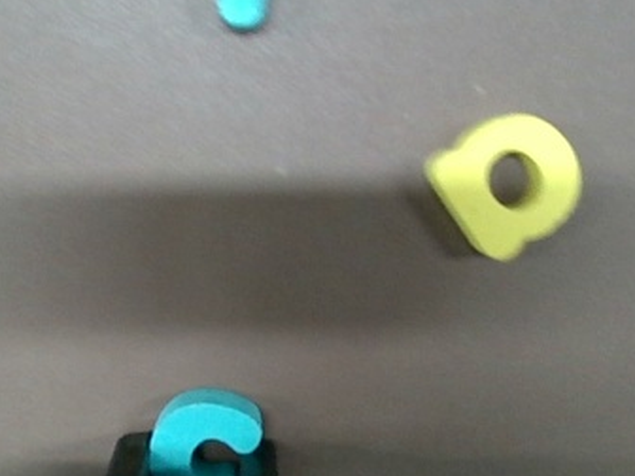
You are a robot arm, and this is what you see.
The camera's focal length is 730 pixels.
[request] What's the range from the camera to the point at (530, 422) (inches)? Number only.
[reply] 6.3
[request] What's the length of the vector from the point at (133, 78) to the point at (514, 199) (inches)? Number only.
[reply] 3.2
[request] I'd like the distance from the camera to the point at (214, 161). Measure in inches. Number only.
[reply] 5.7
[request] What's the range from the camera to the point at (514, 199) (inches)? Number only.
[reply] 6.0
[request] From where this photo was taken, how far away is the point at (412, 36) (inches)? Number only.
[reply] 5.7
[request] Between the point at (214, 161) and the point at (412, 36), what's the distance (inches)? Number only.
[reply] 1.8
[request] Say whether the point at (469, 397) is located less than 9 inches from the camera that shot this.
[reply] yep
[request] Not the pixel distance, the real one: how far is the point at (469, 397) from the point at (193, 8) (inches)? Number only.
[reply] 3.9
